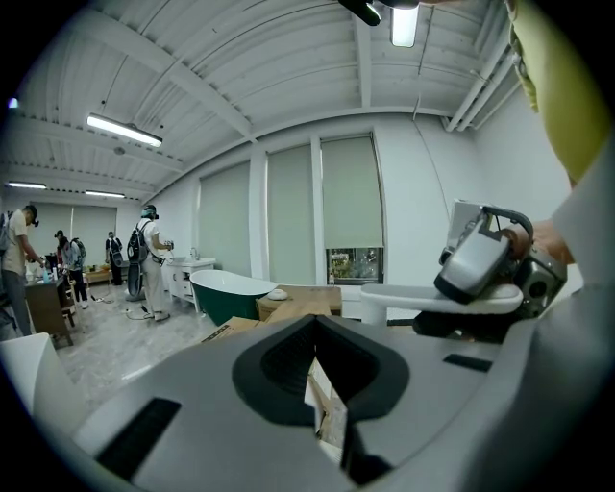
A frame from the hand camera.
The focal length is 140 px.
Prompt: How far is the green tub from where the picture was taken in centimetres? Round it.
Response: 182

